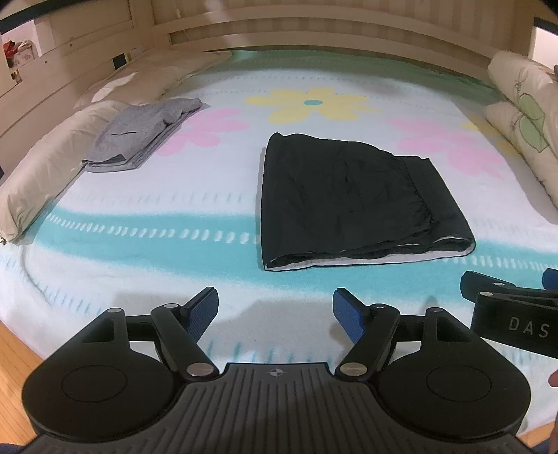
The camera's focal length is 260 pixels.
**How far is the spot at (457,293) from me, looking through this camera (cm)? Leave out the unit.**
25.1

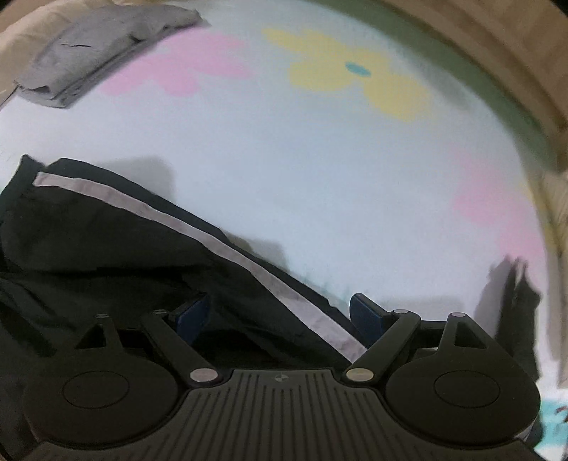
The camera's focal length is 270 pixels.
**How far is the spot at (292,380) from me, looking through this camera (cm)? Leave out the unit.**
6.3

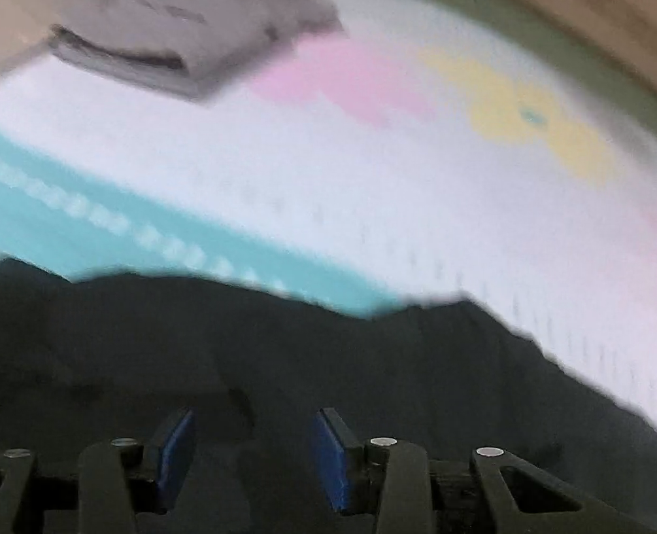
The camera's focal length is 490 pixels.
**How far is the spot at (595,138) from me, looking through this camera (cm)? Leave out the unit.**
68.5

